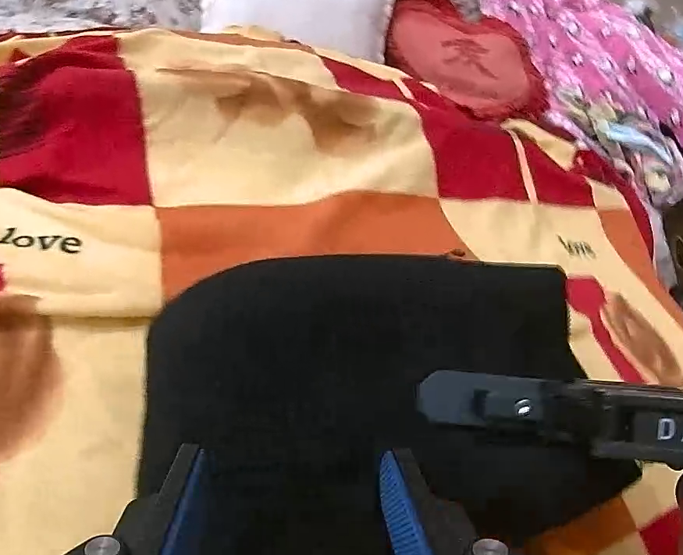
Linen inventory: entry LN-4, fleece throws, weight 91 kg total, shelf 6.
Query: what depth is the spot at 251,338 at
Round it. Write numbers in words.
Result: seventeen centimetres
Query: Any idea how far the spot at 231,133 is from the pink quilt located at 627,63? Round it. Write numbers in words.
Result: one hundred twenty centimetres
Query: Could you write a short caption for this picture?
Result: A robot gripper hovers over a folded black cloth on a colorful bed.
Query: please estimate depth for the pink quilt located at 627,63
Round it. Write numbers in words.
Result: one hundred five centimetres
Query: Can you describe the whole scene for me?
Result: A gripper with blue-lined fingers reaches over a dark piece of fabric lying on a blanket patterned in red, cream and orange. Behind it are a white pillow, a red cushion and some pink patterned fabric. It looks like the top of a bed in a home.
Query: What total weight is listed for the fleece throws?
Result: 91 kg
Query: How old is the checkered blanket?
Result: The photo can't show how old the blanket is.
